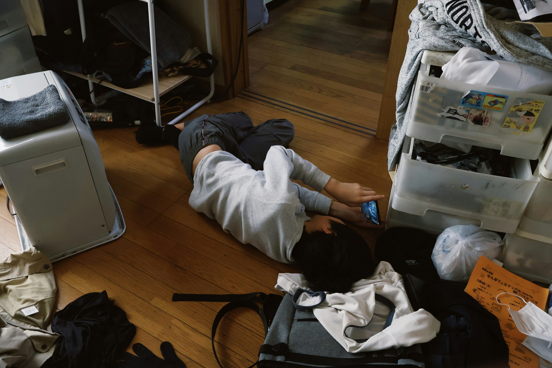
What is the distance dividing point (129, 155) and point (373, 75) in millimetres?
1471

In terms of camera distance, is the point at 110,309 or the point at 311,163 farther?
the point at 311,163

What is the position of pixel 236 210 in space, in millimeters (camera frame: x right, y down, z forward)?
(-127, 84, 1319)

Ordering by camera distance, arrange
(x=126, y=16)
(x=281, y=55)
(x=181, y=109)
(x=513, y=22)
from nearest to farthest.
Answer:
(x=513, y=22)
(x=126, y=16)
(x=181, y=109)
(x=281, y=55)

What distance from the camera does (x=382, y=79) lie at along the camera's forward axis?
2395 mm

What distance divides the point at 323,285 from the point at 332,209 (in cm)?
37

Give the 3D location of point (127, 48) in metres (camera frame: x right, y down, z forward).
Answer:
(-0.66, -0.60, 1.83)

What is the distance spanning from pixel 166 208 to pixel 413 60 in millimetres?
1000

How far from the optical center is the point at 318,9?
329 centimetres

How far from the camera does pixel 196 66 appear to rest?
6.51 feet

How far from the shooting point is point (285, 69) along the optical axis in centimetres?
246

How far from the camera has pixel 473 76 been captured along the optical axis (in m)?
1.02

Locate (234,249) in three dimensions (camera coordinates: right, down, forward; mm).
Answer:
(-143, 225, 1414)

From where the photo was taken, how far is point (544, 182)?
3.54 feet

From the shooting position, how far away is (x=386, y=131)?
1882 millimetres

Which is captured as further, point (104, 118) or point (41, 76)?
point (104, 118)

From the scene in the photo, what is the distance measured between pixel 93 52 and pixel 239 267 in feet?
3.96

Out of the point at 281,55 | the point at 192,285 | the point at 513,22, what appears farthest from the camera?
the point at 281,55

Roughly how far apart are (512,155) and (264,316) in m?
0.81

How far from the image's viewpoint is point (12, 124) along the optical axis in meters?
1.12

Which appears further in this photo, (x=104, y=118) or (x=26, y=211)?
(x=104, y=118)

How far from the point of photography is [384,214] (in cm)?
156

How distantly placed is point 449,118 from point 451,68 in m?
0.14
